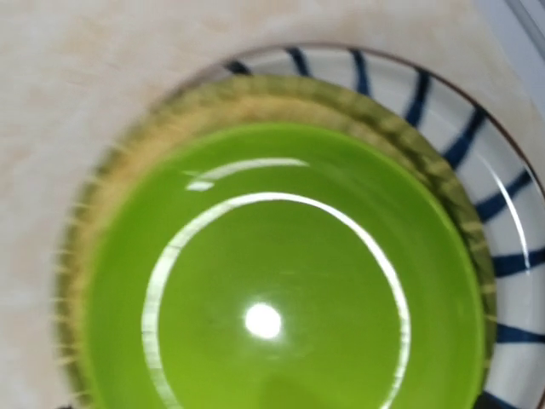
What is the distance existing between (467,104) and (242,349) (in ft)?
0.42

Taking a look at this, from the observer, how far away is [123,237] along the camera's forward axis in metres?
0.17

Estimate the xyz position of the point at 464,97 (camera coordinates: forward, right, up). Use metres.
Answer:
(0.158, 0.077, 0.042)

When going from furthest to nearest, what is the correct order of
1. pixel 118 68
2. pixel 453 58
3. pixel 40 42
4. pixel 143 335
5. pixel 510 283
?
pixel 40 42 > pixel 118 68 > pixel 453 58 > pixel 143 335 > pixel 510 283

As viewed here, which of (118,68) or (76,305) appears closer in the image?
(76,305)

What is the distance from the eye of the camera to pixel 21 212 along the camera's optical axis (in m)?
0.24

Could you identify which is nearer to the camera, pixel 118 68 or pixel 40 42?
pixel 118 68

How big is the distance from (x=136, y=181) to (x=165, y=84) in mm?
75

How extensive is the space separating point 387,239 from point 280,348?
0.06 m

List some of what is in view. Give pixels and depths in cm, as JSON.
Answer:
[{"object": "lime green plate", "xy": [281, 290], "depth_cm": 16.2}, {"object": "woven yellow plate", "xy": [111, 196], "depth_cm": 18.3}, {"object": "striped plate", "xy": [502, 231], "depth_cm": 15.3}]

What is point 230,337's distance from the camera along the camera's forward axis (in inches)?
6.46

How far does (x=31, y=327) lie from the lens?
0.23 m

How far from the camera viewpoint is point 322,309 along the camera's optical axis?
15.7cm

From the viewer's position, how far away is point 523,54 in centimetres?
18.7

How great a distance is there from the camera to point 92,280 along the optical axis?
0.565 ft

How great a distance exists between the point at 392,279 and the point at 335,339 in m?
0.03

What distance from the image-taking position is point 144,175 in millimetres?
181

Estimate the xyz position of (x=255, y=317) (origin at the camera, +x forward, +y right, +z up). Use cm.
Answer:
(16.3, -0.5, -4.3)
